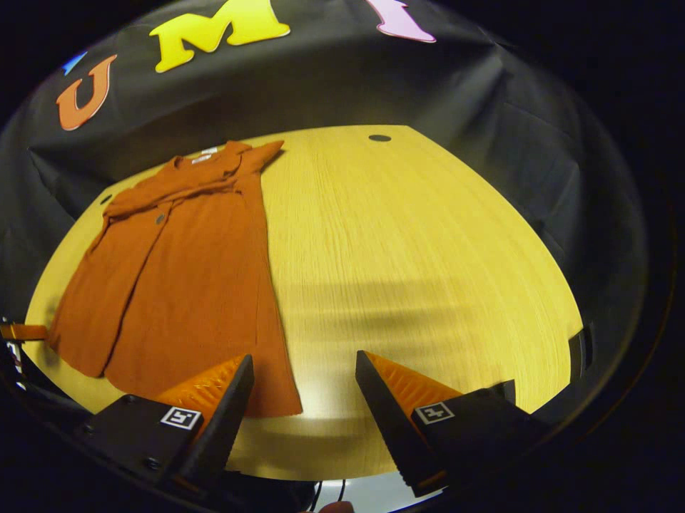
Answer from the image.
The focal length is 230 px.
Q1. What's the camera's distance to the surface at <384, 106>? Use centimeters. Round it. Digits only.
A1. 52

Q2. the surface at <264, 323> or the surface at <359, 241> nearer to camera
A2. surface at <264, 323>

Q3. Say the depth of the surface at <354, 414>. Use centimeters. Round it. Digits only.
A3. 13

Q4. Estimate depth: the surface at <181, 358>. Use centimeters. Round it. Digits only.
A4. 14

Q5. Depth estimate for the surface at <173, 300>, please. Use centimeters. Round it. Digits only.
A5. 19

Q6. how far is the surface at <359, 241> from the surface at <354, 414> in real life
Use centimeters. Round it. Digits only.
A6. 19

